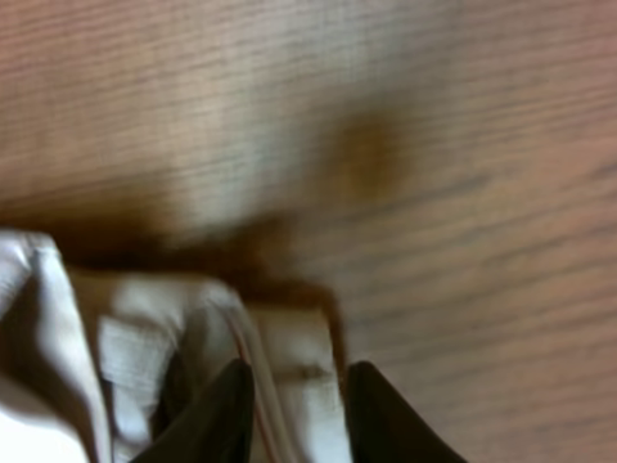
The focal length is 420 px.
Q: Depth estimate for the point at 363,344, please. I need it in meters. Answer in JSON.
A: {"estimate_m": 0.147}
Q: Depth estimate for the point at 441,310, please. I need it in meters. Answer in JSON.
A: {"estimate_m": 0.142}
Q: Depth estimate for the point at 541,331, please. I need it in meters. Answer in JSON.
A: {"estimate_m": 0.142}
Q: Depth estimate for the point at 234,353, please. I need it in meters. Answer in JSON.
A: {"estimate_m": 0.132}
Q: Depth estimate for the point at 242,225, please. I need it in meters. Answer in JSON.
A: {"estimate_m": 0.136}
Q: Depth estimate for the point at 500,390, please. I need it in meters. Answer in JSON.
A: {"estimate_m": 0.149}
